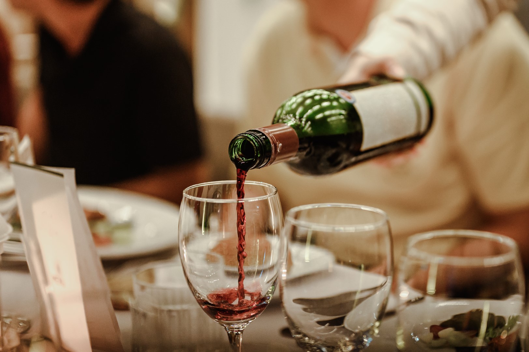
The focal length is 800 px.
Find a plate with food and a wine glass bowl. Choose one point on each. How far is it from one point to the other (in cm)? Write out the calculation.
Plate with food: at (119, 224), depth ≈ 106.2 cm
Wine glass bowl: at (225, 251), depth ≈ 55.5 cm
Gap in the image plane ≈ 16.6 cm
Depth gap = 106.2 − 55.5 = 50.7 cm
Total distance = √(gap in the image plane² + depth gap²) = √(16.6² + 50.7²) = 53.3 cm
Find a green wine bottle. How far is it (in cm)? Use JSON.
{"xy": [338, 127], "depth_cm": 74.3}
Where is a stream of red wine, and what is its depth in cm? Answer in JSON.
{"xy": [239, 294], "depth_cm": 55.6}
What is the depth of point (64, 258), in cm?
58.2
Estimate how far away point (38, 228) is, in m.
0.59
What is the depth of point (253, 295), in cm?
56.0
